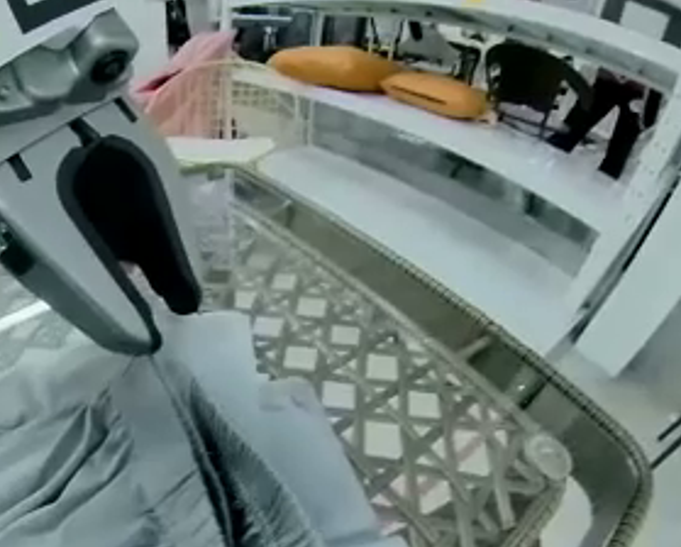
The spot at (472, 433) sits 21 cm from the camera.
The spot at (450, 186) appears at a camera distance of 189 cm.
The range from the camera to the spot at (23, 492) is 12 cm.
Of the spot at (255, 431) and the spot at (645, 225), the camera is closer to the spot at (255, 431).
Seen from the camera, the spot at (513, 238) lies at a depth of 164 cm.
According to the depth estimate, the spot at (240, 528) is 12 cm from the camera.
